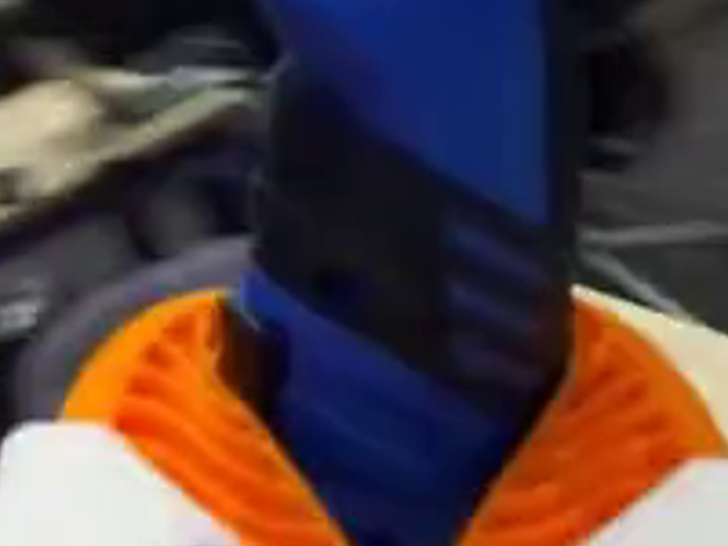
The surface at <660, 263> lies at roughly 10.4ft from the camera.
The scene depth at the surface at <704, 78> is 13.8ft.
The surface at <74, 183> and the surface at <704, 78> sit about 8.9ft from each other.
The surface at <143, 187> has a depth from the camera of 6.9ft.
